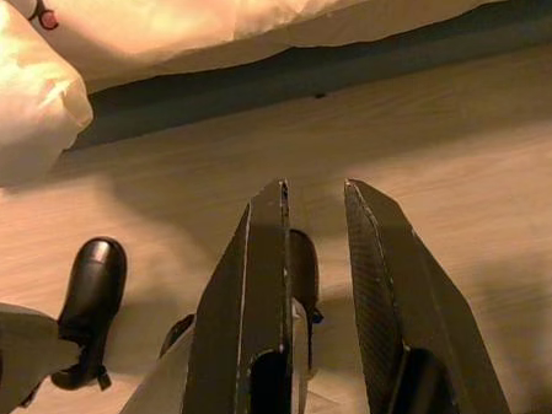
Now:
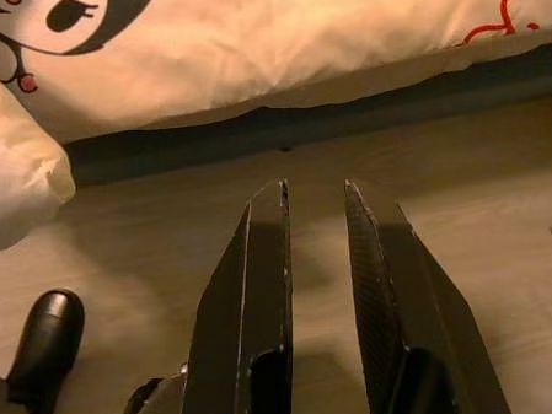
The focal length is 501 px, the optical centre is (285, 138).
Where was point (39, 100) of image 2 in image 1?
[61, 37]
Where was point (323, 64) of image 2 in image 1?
out of view
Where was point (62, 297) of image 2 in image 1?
[104, 245]
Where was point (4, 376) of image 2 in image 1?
[56, 317]
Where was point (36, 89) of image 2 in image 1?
[57, 25]
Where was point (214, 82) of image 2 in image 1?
[236, 11]
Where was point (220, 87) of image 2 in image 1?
[243, 16]
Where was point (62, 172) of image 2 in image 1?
[77, 94]
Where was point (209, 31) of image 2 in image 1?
out of view
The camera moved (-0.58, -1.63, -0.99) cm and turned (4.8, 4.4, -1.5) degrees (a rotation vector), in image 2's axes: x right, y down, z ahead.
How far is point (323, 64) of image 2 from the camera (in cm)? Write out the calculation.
Same point in image 1: out of view, so can't triangulate
Estimated depth ≈ 29.7 cm
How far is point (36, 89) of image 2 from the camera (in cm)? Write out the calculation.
Same point in image 1: (57, 25)
Lens distortion: small
Corrected for the turn = (57, 25) rotated by (-4.8, -4.4, 1.5) degrees = (16, 58)
Shift in y = 58 - 89 = -31 px
Pixels from centre = 58 - 138 = -80 px
Depth = (focal length · move down - pixels from centre · move ahead) / shift = (501 · (-1.63) - (-80) · (-0.99)) / (-31) = (-816.63 - 79.2) / (-31) = -895.83 / (-31) = 28.9 cm
